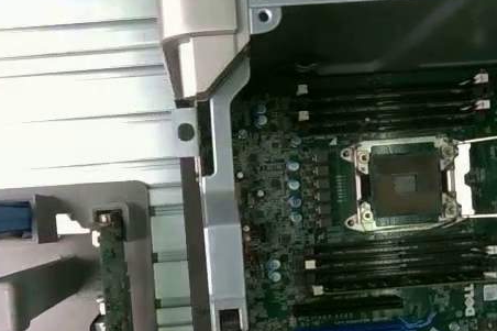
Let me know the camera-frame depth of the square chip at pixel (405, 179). The camera is 0.351 metres from the square chip at pixel (405, 179).
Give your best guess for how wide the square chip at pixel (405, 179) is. Maybe 0.059 metres.
